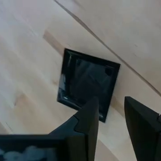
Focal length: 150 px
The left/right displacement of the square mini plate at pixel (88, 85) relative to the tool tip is 0.024m left.
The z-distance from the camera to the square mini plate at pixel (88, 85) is 0.159m.
